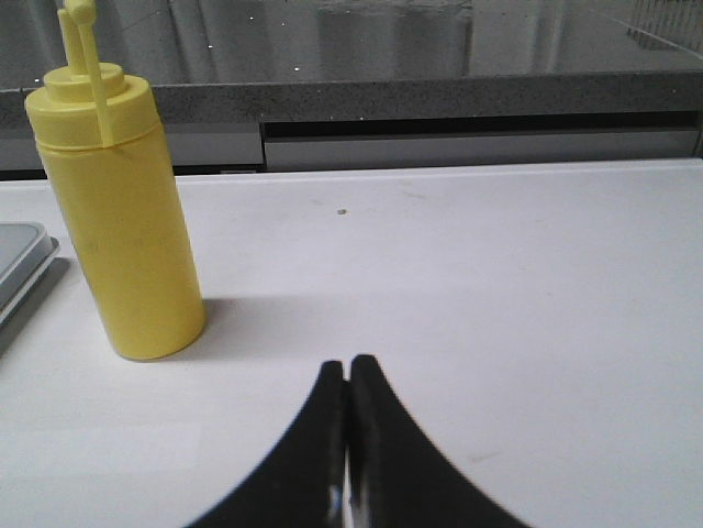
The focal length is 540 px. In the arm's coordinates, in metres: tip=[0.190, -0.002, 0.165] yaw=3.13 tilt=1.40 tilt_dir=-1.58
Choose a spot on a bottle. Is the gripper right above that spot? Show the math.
Bottle: at (93, 116)
Going straight down, the gripper lands: below the picture
Error right in the picture ≈ -0.123 m
Error up in the picture ≈ 0.171 m
Picture right, in the arm's axes = (cos(yaw), sin(yaw)) = (cos(3.13), sin(3.13)) = (-1.000, 0.012)
Picture up, in the arm's axes = (-sin(yaw), cos(yaw)) = (-0.012, -1.000)
Move = error right * picture right + error up * picture up = -0.123 * (-1.000, 0.012) + 0.171 * (-0.012, -1.000) = (0.121, -0.172) m
Target = tip + move = (0.190, -0.002) + (0.121, -0.172) = (0.311, -0.174) m
Length of the move = sqrt(0.121^2 + (-0.172)^2) = 0.210 m
Lined up (within 0.02 m)? 0.210 >= 0.02, so no
